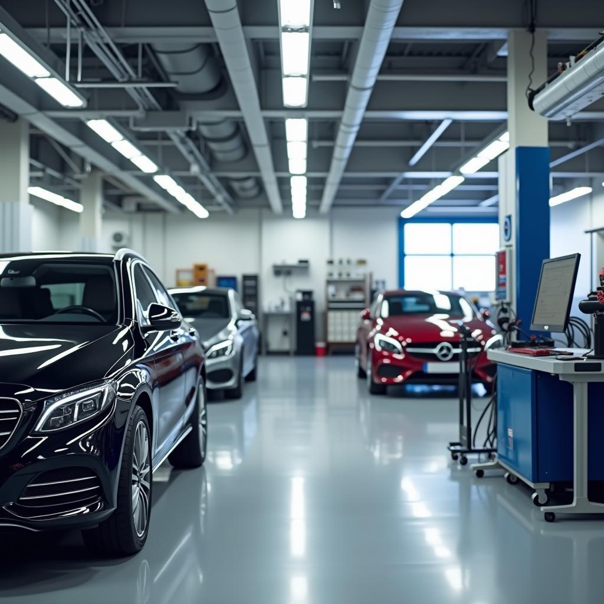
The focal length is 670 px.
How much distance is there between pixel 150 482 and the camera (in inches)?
121

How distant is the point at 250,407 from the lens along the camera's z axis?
7367mm

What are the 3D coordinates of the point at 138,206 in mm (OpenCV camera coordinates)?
(-4307, -2515, 17609)

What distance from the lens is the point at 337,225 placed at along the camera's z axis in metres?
17.4

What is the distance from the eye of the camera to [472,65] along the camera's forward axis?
26.1 ft

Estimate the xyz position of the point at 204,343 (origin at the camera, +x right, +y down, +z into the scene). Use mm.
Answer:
(-1086, 463, 7422)

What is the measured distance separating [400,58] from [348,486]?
219 inches

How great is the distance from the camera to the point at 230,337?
25.1 ft

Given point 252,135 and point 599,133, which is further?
point 599,133

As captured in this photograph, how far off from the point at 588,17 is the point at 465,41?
1.38m

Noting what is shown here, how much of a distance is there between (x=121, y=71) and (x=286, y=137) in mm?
2582

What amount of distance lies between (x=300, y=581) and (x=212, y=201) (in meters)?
14.7

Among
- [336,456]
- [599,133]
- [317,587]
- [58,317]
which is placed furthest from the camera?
[599,133]

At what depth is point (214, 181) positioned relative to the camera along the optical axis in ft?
41.5

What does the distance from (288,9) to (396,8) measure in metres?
0.85

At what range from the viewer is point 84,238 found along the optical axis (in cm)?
1293

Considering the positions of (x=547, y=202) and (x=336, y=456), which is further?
(x=547, y=202)

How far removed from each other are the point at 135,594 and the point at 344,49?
662 centimetres

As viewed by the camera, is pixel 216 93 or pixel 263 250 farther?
pixel 263 250

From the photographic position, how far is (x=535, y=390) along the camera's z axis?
11.8 feet

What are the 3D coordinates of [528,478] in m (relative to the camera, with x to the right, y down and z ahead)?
(1.23, 0.96, 3.63)

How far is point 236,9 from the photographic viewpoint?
509 centimetres

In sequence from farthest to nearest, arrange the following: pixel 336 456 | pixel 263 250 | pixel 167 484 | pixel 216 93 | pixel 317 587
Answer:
1. pixel 263 250
2. pixel 216 93
3. pixel 336 456
4. pixel 167 484
5. pixel 317 587
